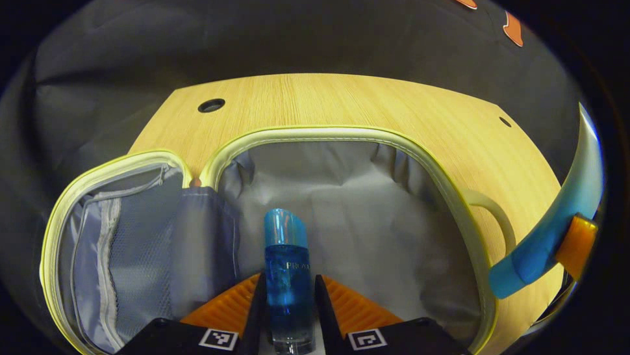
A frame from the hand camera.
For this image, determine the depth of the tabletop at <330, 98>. ~411 millimeters.
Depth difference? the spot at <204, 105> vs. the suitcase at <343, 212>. ~156 millimeters.
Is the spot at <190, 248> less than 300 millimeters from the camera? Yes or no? Yes.
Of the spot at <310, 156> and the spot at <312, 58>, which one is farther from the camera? The spot at <312, 58>.
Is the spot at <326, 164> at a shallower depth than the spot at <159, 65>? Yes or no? Yes.
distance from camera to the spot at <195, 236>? ~125 millimeters.
